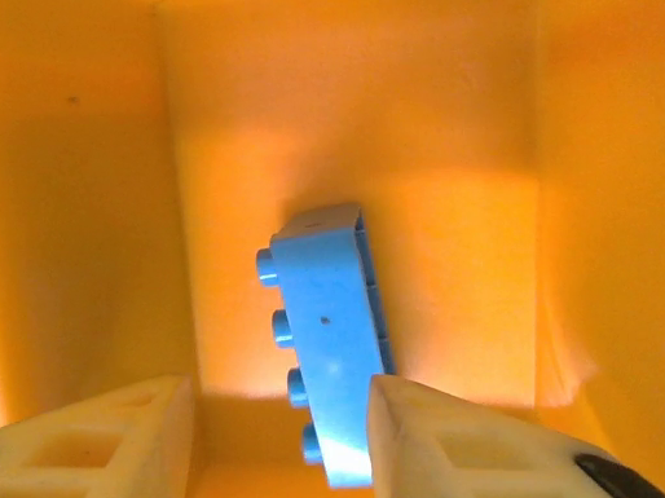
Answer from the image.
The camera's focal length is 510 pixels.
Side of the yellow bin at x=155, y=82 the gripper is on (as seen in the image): right
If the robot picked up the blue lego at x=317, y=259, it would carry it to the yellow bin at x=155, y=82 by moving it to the left in the frame.
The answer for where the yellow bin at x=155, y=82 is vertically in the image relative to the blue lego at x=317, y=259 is up.
